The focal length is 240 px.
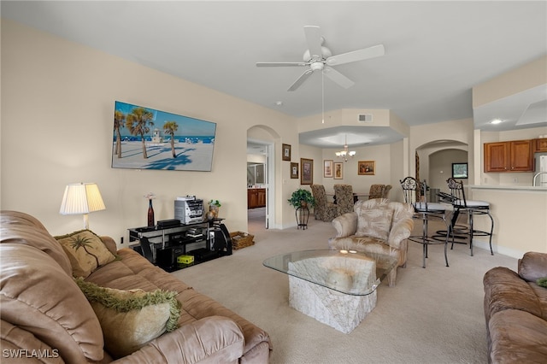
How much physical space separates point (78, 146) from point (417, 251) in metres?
5.05

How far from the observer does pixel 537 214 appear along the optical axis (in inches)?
132

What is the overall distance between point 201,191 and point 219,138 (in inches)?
39.7

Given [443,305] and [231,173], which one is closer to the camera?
[443,305]

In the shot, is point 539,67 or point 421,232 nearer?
point 539,67

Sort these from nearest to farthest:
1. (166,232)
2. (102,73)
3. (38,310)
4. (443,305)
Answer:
1. (38,310)
2. (443,305)
3. (102,73)
4. (166,232)

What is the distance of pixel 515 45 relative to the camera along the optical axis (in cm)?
279

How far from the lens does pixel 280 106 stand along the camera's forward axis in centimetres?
507

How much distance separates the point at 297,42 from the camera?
2.70 m

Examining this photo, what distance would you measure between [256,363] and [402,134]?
6.69 m

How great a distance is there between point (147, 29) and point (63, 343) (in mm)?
2845

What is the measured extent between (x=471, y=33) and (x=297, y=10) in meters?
1.94

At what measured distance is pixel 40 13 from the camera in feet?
7.43

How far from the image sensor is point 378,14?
2.24 metres

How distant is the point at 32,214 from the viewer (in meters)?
2.48

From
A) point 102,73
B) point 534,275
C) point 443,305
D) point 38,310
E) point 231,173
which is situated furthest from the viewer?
point 231,173

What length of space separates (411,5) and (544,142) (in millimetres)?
5574

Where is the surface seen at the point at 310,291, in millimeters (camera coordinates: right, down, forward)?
(326, 964, 2082)

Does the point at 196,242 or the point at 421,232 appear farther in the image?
the point at 421,232

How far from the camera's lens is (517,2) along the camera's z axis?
2105 mm

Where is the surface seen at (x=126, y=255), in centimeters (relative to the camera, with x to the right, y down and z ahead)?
(-149, 74, 240)

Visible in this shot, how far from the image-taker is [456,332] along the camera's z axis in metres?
1.85

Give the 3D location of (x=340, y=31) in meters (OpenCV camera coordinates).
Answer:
(0.70, -1.57, 2.47)
